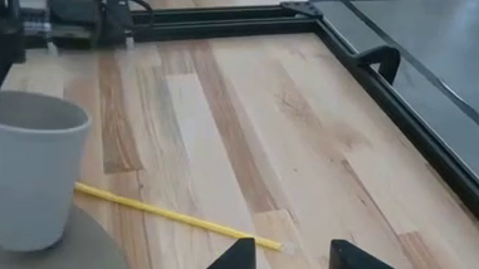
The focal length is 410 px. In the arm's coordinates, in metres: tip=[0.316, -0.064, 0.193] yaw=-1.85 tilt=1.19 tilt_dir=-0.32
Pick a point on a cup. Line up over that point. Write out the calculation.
Cup: at (32, 137)
Going straight down, the gripper lands: below the image
Error right in the image ≈ -0.152 m
Error up in the image ≈ 0.151 m
Image right, in the arm's axes = (cos(yaw), sin(yaw)) = (cos(-1.85), sin(-1.85)) = (-0.276, -0.961)
Image up, in the arm's axes = (-sin(yaw), cos(yaw)) = (0.961, -0.276)
Move = error right × image right + error up × image up = -0.152 × (-0.276, -0.961) + 0.151 × (0.961, -0.276) = (0.187, 0.104) m
Target = tip + move = (0.316, -0.064) + (0.187, 0.104) = (0.503, 0.040) m
Distance to move = √(0.187² + 0.104²) = 0.214 m
Lined up to begin with (within 0.02 m)? 0.214 ≥ 0.02, so no
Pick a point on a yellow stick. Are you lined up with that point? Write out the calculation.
Yellow stick: at (171, 214)
Going straight down, the gripper lands: below the image
Error right in the image ≈ -0.071 m
Error up in the image ≈ 0.193 m
Image right, in the arm's axes = (cos(yaw), sin(yaw)) = (cos(-1.85), sin(-1.85)) = (-0.276, -0.961)
Image up, in the arm's axes = (-sin(yaw), cos(yaw)) = (0.961, -0.276)
Move = error right × image right + error up × image up = -0.071 × (-0.276, -0.961) + 0.193 × (0.961, -0.276) = (0.205, 0.015) m
Target = tip + move = (0.316, -0.064) + (0.205, 0.015) = (0.521, -0.049) m
Distance to move = √(0.205² + 0.015²) = 0.206 m
Lined up (within 0.02 m)? 0.206 ≥ 0.02, so no
